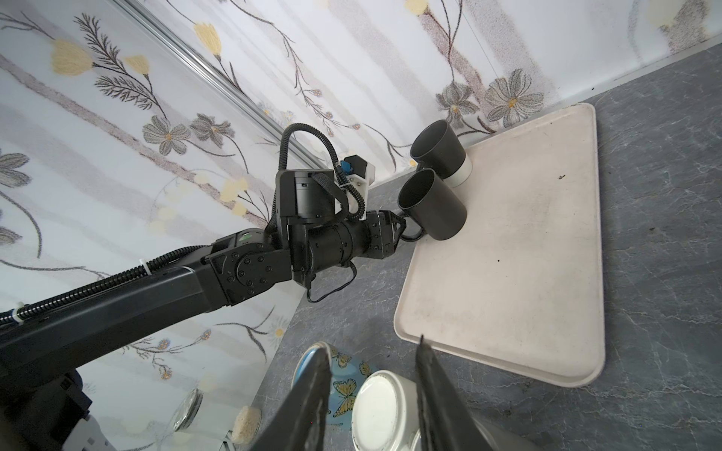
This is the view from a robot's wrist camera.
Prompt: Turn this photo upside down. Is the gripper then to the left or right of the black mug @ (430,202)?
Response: right

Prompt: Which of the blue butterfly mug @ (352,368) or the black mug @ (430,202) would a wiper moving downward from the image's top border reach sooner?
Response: the black mug

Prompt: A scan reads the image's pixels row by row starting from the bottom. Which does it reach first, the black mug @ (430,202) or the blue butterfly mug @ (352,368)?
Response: the blue butterfly mug

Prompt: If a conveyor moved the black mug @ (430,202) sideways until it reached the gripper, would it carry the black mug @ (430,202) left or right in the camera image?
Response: left

